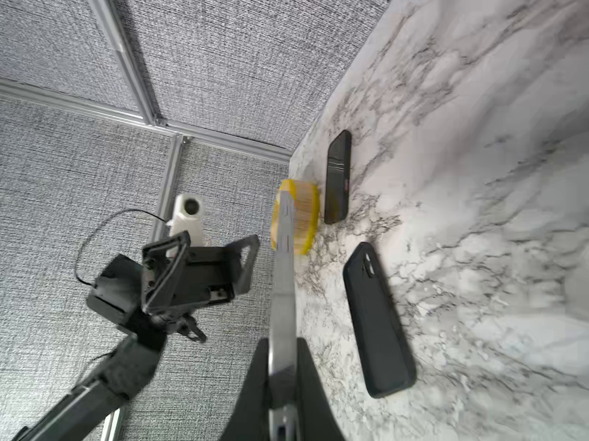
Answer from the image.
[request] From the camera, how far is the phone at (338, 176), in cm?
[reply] About 42.7 centimetres.
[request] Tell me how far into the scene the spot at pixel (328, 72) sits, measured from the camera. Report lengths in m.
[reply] 0.557 metres from the camera.
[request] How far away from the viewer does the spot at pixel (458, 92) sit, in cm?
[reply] Roughly 22.7 centimetres from the viewpoint.
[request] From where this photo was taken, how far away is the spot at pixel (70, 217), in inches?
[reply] The camera is 27.3 inches from the spot at pixel (70, 217).
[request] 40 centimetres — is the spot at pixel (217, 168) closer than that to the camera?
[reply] no
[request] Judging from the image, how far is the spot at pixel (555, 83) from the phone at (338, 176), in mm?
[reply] It comes to 283 millimetres.
